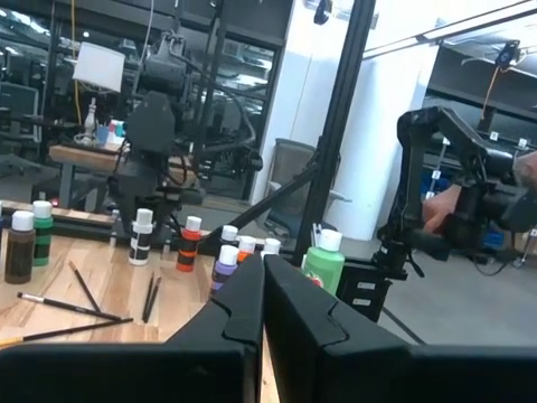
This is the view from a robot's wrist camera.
**Question:** To center the thin dark-handled paint brush at (148, 312) on the gripper's axis, what sideways and vertical motion is required? Give it in mm.
**Answer:** left 134, down 258

**Question:** Under 300 mm from my fingertips to the green bottle at (324, 258)?
**Answer:** no

**Question:** What's the remaining forward stroke to the thin dark-handled paint brush at (148, 312)? Give it in mm. Leave out the unit.
**Answer:** 327

